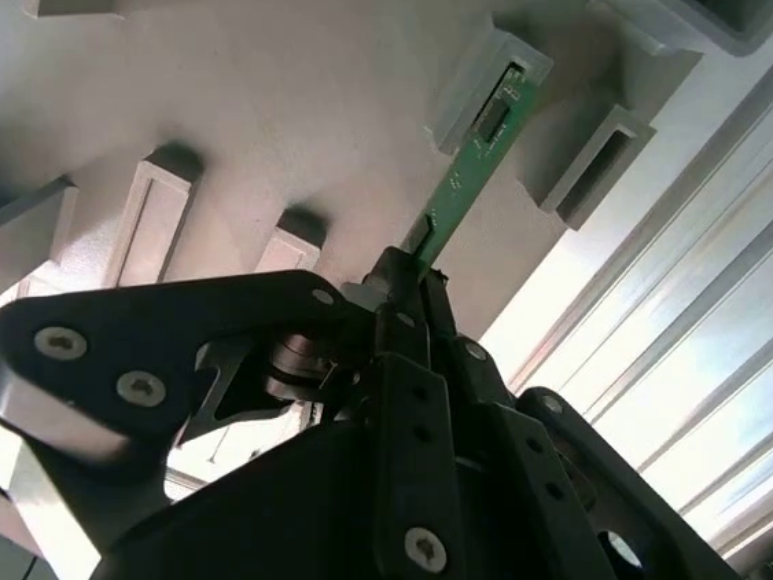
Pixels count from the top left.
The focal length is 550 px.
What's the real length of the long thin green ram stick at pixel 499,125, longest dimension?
Looks like 0.057 m.
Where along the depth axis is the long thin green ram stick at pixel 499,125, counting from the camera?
Maybe 0.152 m.
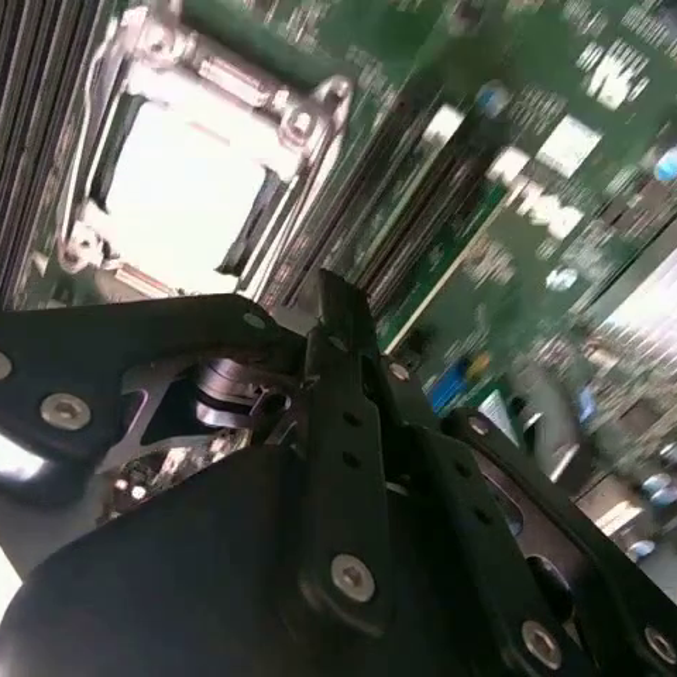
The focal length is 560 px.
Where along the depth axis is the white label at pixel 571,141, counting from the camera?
Maybe 0.163 m.
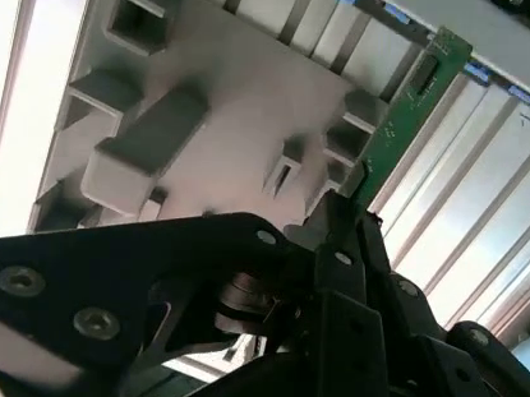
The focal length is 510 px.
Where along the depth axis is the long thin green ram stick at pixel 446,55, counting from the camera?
Maybe 0.150 m.
